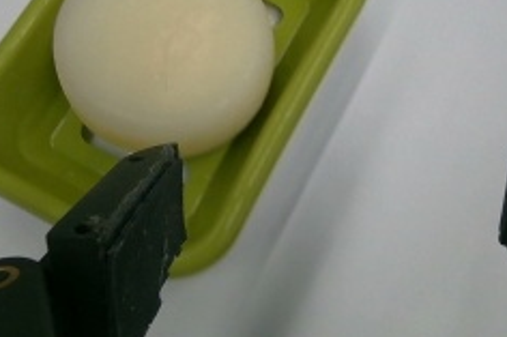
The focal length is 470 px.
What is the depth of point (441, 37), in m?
0.19
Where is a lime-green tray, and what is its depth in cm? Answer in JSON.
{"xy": [26, 149], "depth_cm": 15.7}
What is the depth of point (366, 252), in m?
0.17
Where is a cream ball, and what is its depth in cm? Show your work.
Location: (162, 31)
Opposite edges: (54, 50), (273, 50)
Apparent span = 273 - 54 = 219 px
Physical span ~ 6.4 cm
Distance from the camera = focal length * physical span / apparent span = 470 * 6.4 / 219 = 13.7 cm
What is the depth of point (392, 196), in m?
0.18
